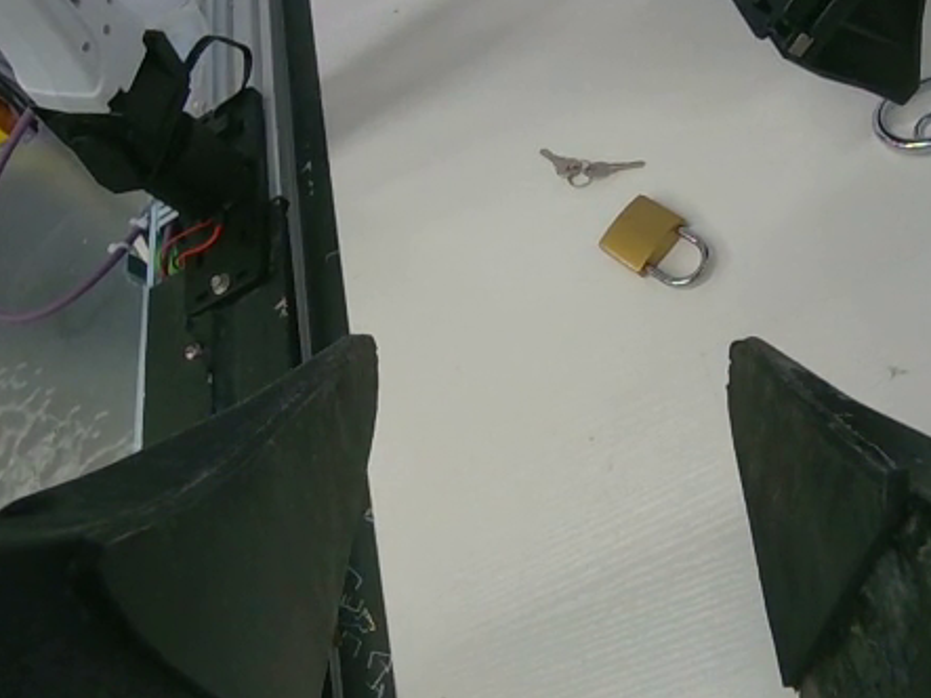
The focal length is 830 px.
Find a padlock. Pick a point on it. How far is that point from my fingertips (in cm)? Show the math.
Where the fingertips would meet: at (552, 356), depth ≈ 14.9 cm
Padlock: at (644, 234), depth ≈ 42.6 cm
Forward = object depth − fingertip depth = 42.6 − 14.9 = 27.7 cm
Right of the fingertips ≈ 4.6 cm
Down from the fingertips ≈ -2.8 cm
Straight-line distance = √(forward² + right² + down²) = √(27.7² + 4.6² + (-2.8)²) = 28.2 cm
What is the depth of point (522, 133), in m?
0.518
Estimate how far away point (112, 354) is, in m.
0.593
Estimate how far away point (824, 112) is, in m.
0.428
